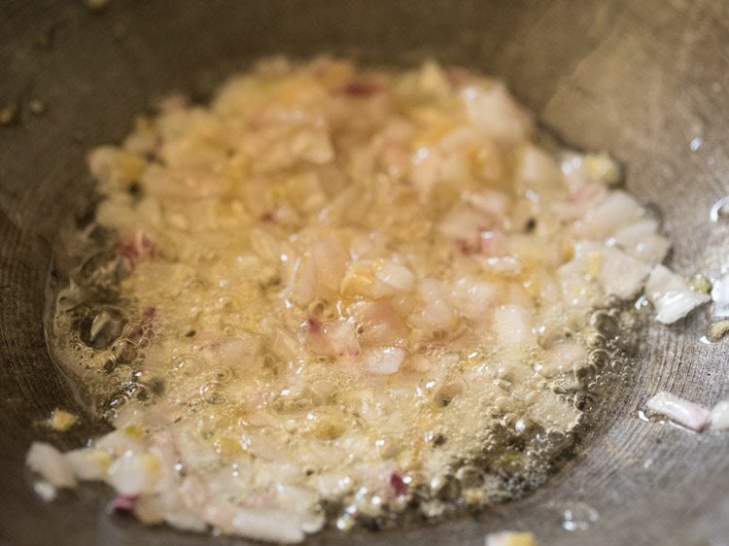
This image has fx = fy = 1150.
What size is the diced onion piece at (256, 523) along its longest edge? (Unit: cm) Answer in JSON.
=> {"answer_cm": 1.5}
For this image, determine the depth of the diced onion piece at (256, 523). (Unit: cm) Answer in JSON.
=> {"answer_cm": 17.1}
